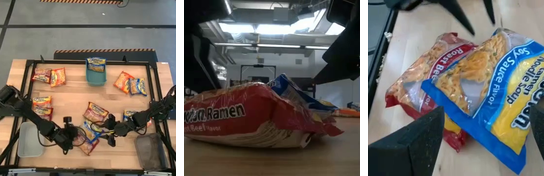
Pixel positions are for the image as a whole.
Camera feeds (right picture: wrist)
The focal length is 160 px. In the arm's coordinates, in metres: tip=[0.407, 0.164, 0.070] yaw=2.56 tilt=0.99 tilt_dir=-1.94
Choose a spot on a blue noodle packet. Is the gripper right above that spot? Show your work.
Blue noodle packet: pixel (508, 98)
Where the gripper would land: (496, 130)
Error right in the picture ≈ 0.014 m
Error up in the picture ≈ 0.028 m
Picture right, in the arm's axes = (cos(yaw), sin(yaw)) = (cos(2.56), sin(2.56)) = (-0.836, 0.549)
Picture up, in the arm's axes = (-sin(yaw), cos(yaw)) = (-0.549, -0.836)
Move = error right × picture right + error up × picture up = 0.014 × (-0.836, 0.549) + 0.028 × (-0.549, -0.836) = (-0.027, -0.016) m
Target = tip + move = (0.407, 0.164) + (-0.027, -0.016) = (0.380, 0.148) m
Length of the move = √((-0.027)² + (-0.016)²) = 0.031 m
Lined up (within 0.02 m)? 0.031 ≥ 0.02, so no
